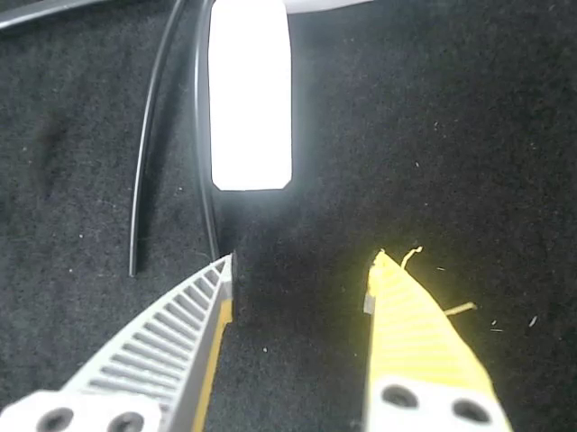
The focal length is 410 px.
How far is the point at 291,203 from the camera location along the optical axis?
5.44 inches

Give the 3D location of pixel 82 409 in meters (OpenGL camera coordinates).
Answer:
(-0.032, -0.032, -0.067)

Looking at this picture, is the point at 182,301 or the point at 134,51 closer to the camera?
the point at 182,301

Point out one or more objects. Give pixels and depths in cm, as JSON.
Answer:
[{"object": "glossy rounded white block", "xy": [251, 94], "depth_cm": 10.6}]

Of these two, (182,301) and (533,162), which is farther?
(533,162)

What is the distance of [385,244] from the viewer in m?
0.140

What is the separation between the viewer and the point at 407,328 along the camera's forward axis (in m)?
0.099

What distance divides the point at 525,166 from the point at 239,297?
0.106 meters

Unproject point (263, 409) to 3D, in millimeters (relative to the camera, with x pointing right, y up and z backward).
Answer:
(-5, -70, -145)

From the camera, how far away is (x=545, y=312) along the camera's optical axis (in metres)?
0.142

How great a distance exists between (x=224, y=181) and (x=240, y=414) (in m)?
0.088

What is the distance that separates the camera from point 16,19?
12.7 centimetres

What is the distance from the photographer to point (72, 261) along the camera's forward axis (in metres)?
0.140

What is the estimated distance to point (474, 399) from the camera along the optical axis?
0.075 meters

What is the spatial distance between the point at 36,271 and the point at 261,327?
79 mm

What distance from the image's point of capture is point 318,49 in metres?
0.133

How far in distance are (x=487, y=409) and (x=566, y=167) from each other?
10.0cm
